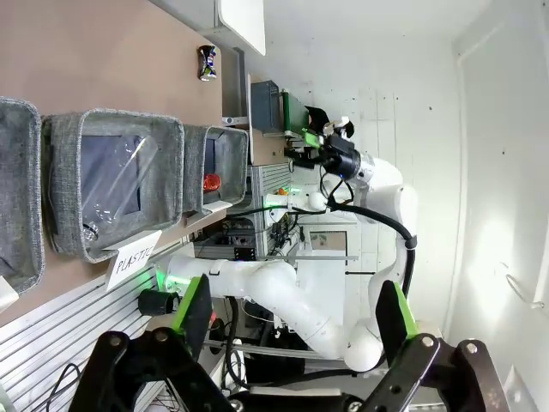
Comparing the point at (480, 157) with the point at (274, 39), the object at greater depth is the point at (274, 39).
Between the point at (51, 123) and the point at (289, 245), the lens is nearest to the point at (51, 123).
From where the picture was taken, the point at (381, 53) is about 3.2 m away.
